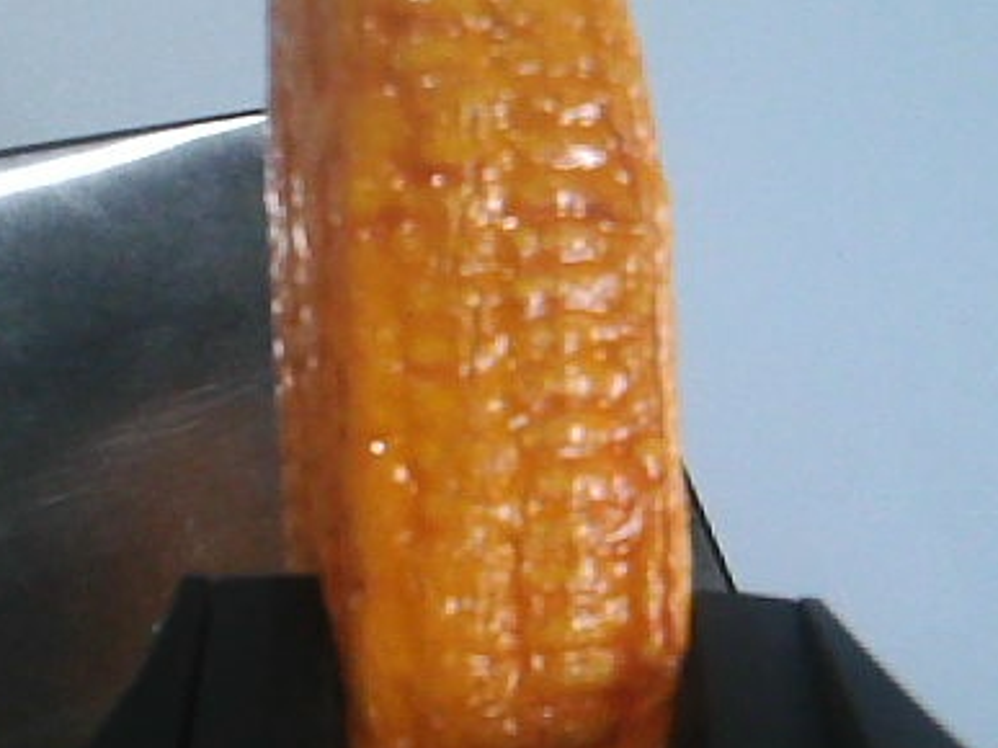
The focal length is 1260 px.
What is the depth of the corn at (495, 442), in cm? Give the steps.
Physical size ≈ 3.4 cm
Edges: (284, 454), (675, 432)
Size in pixels = √((675 − 284)² + (454 − 432)²) = 392 px
Depth = focal length × physical size ÷ size in pixels = 1260 × 3.4 ÷ 392 = 10.9 cm
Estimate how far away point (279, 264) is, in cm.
11.3
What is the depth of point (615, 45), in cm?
10.9
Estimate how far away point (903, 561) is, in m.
0.31
